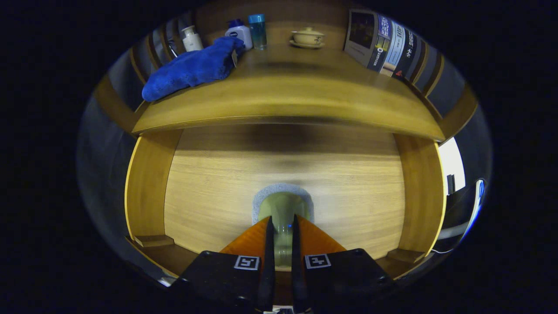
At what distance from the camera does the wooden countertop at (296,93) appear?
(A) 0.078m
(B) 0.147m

(B)

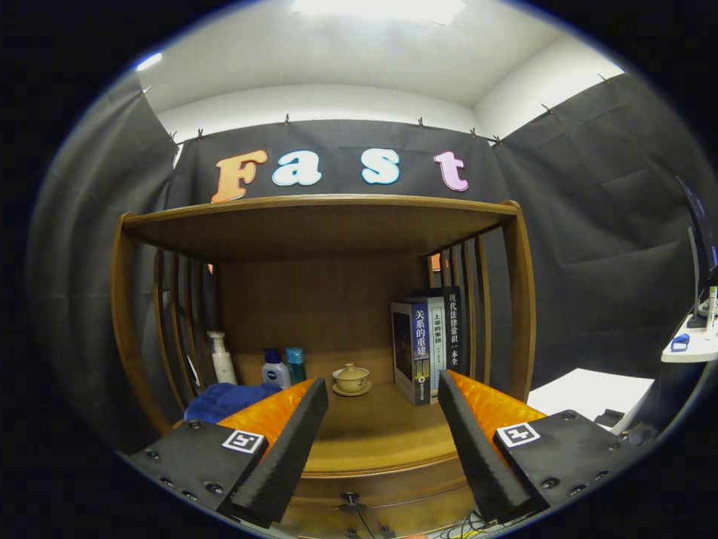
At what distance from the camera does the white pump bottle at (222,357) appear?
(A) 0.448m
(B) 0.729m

(A)

